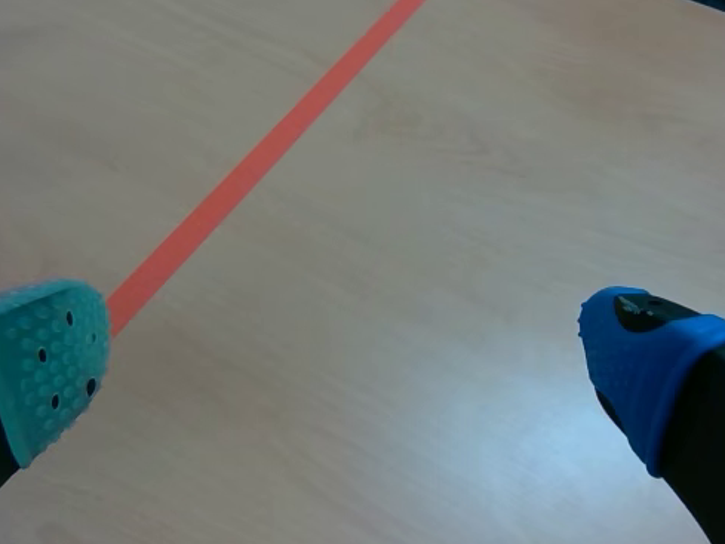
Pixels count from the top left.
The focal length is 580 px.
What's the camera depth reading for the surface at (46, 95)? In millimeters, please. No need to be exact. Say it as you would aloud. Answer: four hundred twenty-seven millimetres
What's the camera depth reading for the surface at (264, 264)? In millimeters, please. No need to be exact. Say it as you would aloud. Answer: three hundred fifty-three millimetres
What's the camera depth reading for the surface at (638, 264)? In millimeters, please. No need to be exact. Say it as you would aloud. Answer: three hundred fifty-seven millimetres
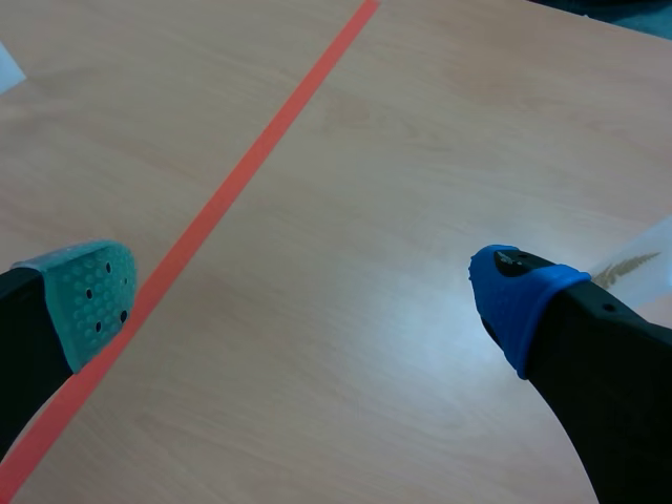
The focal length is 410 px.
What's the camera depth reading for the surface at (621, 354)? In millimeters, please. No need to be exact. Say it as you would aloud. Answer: sixty-eight millimetres
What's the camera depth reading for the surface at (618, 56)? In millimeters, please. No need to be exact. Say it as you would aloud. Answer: four hundred sixty-four millimetres
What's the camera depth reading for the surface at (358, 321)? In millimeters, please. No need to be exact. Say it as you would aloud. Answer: three hundred twenty millimetres
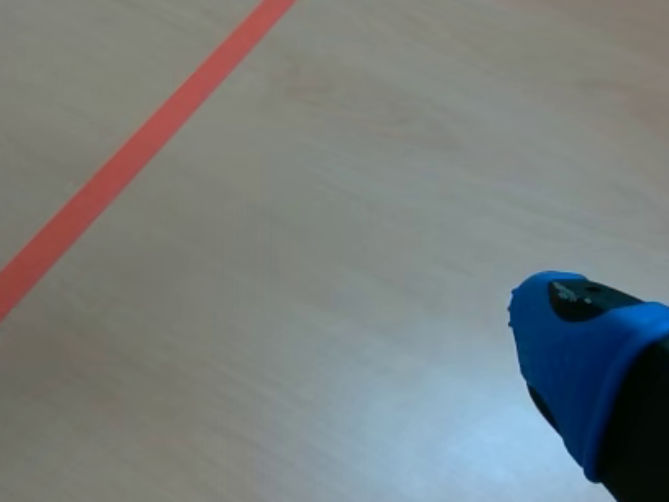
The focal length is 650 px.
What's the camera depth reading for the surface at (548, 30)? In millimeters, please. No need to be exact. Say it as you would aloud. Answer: four hundred seventy-five millimetres
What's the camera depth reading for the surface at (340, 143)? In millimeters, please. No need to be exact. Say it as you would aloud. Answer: three hundred ninety-seven millimetres
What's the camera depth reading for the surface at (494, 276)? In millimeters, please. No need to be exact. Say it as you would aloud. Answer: three hundred fifty-six millimetres
